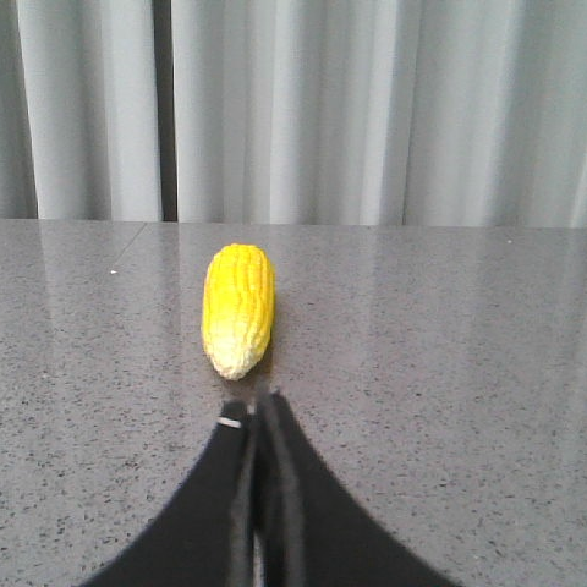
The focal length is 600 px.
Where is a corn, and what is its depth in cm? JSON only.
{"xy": [239, 311], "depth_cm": 36.5}
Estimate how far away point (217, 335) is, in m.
0.35
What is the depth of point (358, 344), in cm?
41.4
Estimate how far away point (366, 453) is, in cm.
29.5
